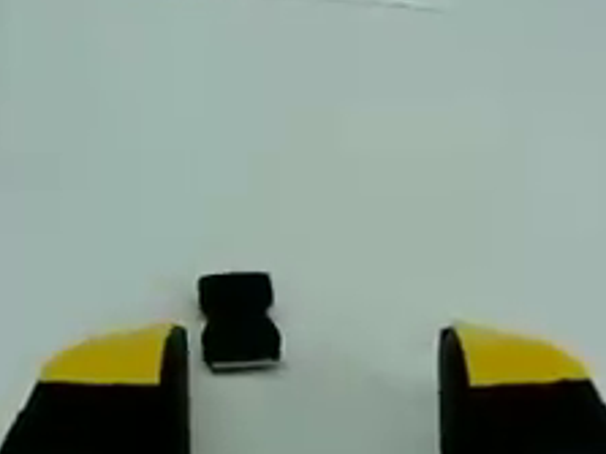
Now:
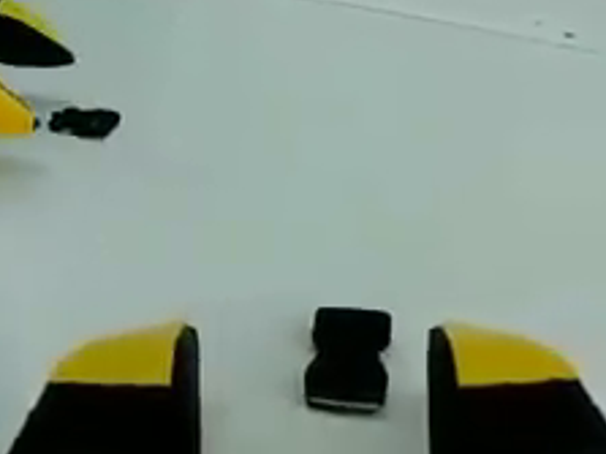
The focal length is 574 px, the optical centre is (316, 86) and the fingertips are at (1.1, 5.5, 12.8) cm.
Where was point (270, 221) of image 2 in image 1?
[143, 203]
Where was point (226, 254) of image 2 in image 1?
[106, 240]
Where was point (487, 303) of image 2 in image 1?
[380, 266]
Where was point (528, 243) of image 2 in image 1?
[401, 197]
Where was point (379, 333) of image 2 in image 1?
[261, 293]
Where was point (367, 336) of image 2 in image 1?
[252, 298]
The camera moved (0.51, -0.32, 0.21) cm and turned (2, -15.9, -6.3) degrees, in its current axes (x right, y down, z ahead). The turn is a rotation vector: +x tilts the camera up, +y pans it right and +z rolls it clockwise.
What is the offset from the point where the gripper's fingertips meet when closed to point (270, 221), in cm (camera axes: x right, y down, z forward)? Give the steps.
Match in image 1: (143, 203)
Lens distortion: too large to triangulate
Depth by eye ≈ 19.5 cm
Right of the camera = (x - centre x) · depth / focal length = (270 - 316) · 19.5 / 574 = -1.6 cm
Down from the camera = (y - centre y) · depth / focal length = (221 - 86) · 19.5 / 574 = 4.6 cm
From the fingertips = (right, down, depth) - fingertips = (-1.6, 4.6, 19.5) - (1.1, 5.5, 12.8) = (-2.7, -0.9, 6.7) cm
Would closing now pinch that exact spot? no
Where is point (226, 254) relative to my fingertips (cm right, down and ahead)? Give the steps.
Match in image 1: (106, 240)
Lens distortion: too large to triangulate
Depth by eye ≈ 17.7 cm
Right of the camera ≈ -2.9 cm
Down from the camera ≈ 5.4 cm
From the fingertips = (right, down, depth) - fingertips = (-2.9, 5.4, 17.7) - (1.1, 5.5, 12.8) = (-4.0, -0.1, 4.9) cm
Would closing now pinch that exact spot? no
